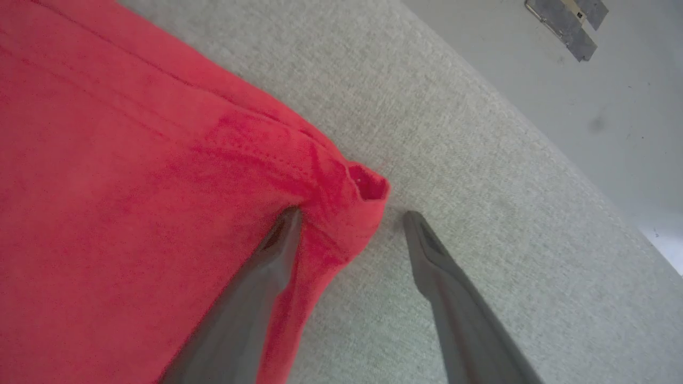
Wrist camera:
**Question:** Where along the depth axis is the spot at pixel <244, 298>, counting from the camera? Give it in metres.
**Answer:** 0.066 m

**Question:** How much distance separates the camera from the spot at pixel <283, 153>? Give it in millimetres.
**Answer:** 110 mm

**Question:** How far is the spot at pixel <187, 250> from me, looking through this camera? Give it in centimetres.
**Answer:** 11.7 cm

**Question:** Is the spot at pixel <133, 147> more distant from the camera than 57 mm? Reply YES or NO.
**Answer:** YES

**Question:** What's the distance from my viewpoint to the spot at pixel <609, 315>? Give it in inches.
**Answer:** 5.4 in

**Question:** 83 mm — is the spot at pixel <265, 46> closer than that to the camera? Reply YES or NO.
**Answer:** NO

